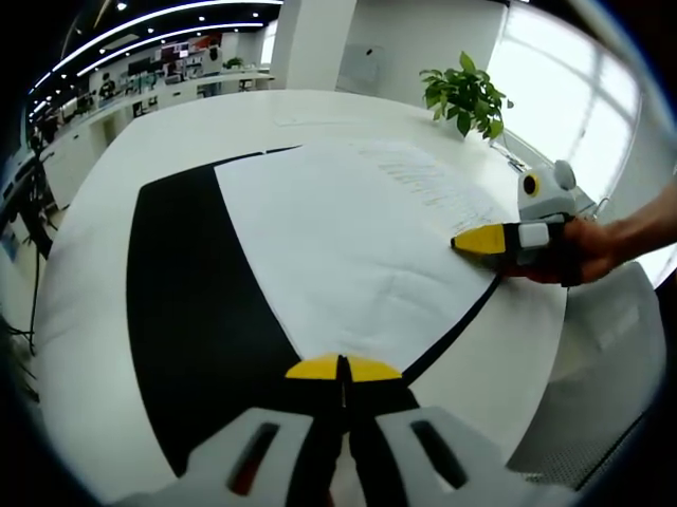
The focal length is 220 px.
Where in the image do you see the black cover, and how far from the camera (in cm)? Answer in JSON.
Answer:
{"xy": [181, 318], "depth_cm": 11.5}

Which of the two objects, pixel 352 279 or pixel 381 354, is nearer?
pixel 381 354

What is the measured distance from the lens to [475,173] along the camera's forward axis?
43.2cm

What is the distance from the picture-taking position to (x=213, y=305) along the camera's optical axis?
128mm

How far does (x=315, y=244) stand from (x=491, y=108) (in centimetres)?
94.8

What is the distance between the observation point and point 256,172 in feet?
0.784

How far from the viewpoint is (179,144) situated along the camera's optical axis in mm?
286

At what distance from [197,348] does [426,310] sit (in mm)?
158

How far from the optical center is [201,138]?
0.997 feet

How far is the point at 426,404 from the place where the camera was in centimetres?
10.9

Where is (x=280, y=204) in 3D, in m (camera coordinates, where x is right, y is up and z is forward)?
(-0.058, 0.047, 0.206)

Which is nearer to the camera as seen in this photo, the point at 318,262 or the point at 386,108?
the point at 318,262

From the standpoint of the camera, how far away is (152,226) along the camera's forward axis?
15.8 centimetres

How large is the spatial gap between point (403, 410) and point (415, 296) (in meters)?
0.108

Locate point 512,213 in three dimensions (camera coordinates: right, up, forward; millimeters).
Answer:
(335, 78, 337)

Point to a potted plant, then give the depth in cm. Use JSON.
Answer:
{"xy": [465, 100], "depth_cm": 59.1}

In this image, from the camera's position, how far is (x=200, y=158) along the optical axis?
0.829ft

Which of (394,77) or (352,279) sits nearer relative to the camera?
(352,279)

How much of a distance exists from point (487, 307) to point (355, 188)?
0.185 meters
